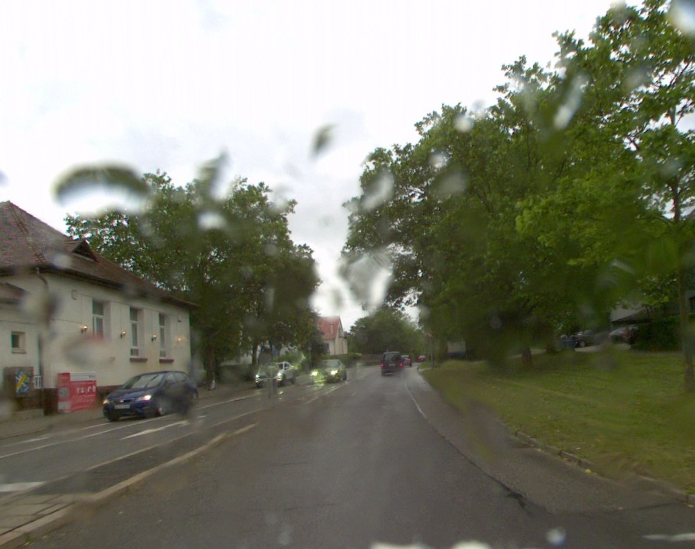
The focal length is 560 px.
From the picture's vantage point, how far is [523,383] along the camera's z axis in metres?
19.8

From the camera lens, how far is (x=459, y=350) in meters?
47.6

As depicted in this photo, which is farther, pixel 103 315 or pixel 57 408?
pixel 103 315

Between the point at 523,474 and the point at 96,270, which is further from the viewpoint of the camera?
the point at 96,270

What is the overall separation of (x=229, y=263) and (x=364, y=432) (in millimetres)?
28426

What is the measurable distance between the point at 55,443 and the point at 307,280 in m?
25.8

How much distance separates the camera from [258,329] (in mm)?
44447

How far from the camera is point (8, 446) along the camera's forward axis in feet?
41.2

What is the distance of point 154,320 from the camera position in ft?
95.4

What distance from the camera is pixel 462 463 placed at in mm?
7570

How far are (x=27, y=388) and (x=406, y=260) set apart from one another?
17.1 metres

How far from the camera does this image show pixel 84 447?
11.0m

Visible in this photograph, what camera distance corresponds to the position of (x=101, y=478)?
6702 millimetres

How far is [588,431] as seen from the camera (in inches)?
347

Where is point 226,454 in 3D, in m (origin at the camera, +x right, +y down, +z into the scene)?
(-1.90, 2.80, 8.63)

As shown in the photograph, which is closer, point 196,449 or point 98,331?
point 196,449

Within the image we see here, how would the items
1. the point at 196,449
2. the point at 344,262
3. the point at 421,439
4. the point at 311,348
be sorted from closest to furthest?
the point at 196,449 < the point at 421,439 < the point at 344,262 < the point at 311,348

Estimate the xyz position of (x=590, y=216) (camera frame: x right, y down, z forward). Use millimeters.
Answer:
(4964, -1142, 11492)

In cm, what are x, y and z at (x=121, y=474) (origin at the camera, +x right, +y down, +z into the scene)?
(-281, 247, 686)

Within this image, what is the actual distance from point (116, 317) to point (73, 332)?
3.28 metres

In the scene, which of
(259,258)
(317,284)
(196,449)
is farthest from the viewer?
(317,284)

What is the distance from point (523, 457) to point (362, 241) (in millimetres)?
21590

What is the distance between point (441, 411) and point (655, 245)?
21.6 feet
